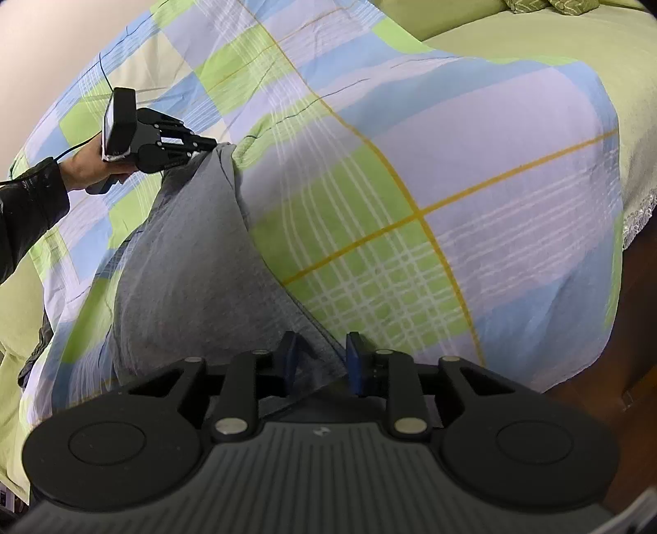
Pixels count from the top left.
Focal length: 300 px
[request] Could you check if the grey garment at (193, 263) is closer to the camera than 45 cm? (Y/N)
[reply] Y
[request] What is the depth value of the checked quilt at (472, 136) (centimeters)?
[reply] approx. 16.2 cm
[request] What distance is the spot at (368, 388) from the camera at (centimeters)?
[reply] approx. 9.2 cm
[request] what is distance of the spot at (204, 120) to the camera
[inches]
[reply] approx. 21.6 in
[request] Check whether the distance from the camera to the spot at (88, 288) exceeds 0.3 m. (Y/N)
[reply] Y
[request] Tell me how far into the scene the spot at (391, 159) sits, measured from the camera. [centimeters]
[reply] approx. 17.8 cm
